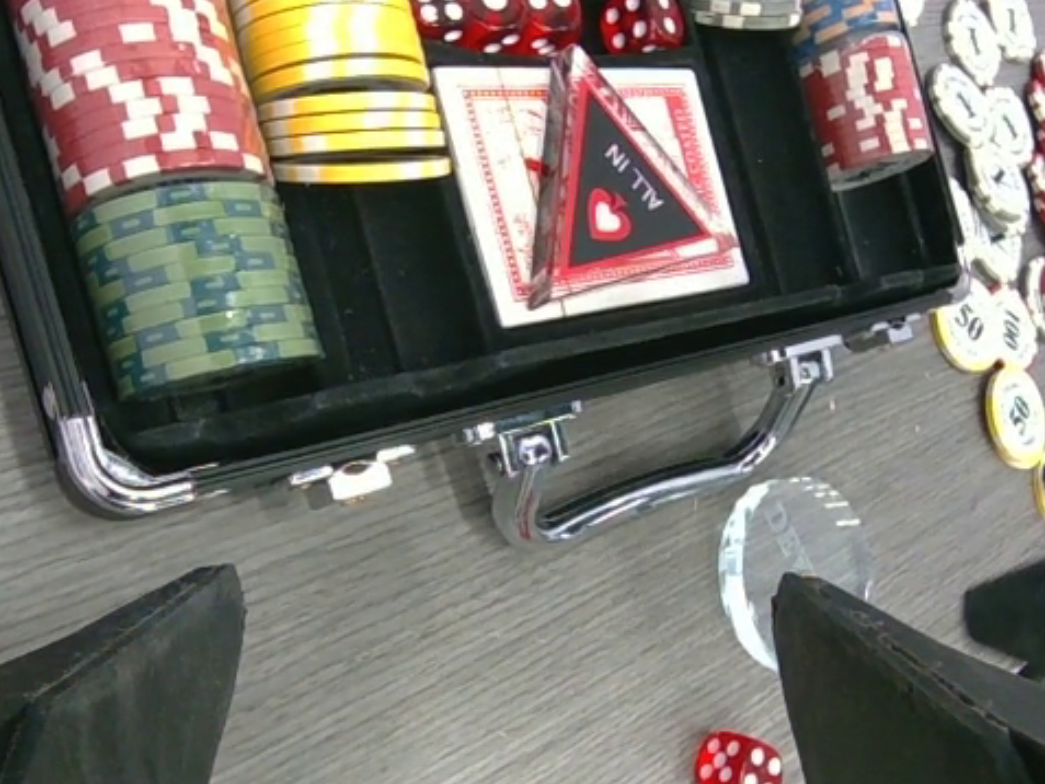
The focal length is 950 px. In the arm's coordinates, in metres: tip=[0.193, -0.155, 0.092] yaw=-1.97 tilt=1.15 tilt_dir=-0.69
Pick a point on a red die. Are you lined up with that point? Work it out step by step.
Red die: pixel (737, 763)
Going straight down, the gripper lands at: (307, 609)
Gap right in the picture ≈ 0.126 m
Gap up in the picture ≈ -0.041 m
Picture right, in the arm's axes = (cos(yaw), sin(yaw)) = (cos(-1.97), sin(-1.97)) = (-0.389, -0.921)
Picture up, in the arm's axes = (-sin(yaw), cos(yaw)) = (0.921, -0.389)
Move = gap right × picture right + gap up × picture up = 0.126 × (-0.389, -0.921) + (-0.041) × (0.921, -0.389) = (-0.087, -0.100) m
Target = tip + move = (0.193, -0.155) + (-0.087, -0.100) = (0.106, -0.255) m
Distance to move = √((-0.087)² + (-0.100)²) = 0.133 m
Lined up (within 0.02 m)? 0.133 ≥ 0.02, so no
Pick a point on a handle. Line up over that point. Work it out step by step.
Handle: pixel (531, 452)
Going straight down, the gripper lands at: (307, 609)
Gap right in the picture ≈ 0.041 m
Gap up in the picture ≈ 0.036 m
Picture right, in the arm's axes = (cos(yaw), sin(yaw)) = (cos(-1.97), sin(-1.97)) = (-0.389, -0.921)
Picture up, in the arm's axes = (-sin(yaw), cos(yaw)) = (0.921, -0.389)
Move = gap right × picture right + gap up × picture up = 0.041 × (-0.389, -0.921) + 0.036 × (0.921, -0.389) = (0.017, -0.052) m
Target = tip + move = (0.193, -0.155) + (0.017, -0.052) = (0.210, -0.207) m
Distance to move = √(0.017² + (-0.052)²) = 0.055 m
Lined up already (within 0.02 m)? 0.055 ≥ 0.02, so no
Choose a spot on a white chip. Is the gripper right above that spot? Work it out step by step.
White chip: pixel (969, 31)
Going straight down, the gripper lands at: (307, 609)
Gap right in the picture ≈ 0.291 m
Gap up in the picture ≈ 0.260 m
Picture right, in the arm's axes = (cos(yaw), sin(yaw)) = (cos(-1.97), sin(-1.97)) = (-0.389, -0.921)
Picture up, in the arm's axes = (-sin(yaw), cos(yaw)) = (0.921, -0.389)
Move = gap right × picture right + gap up × picture up = 0.291 × (-0.389, -0.921) + 0.260 × (0.921, -0.389) = (0.126, -0.369) m
Target = tip + move = (0.193, -0.155) + (0.126, -0.369) = (0.319, -0.524) m
Distance to move = √(0.126² + (-0.369)²) = 0.390 m
Lined up (within 0.02 m)? 0.390 ≥ 0.02, so no
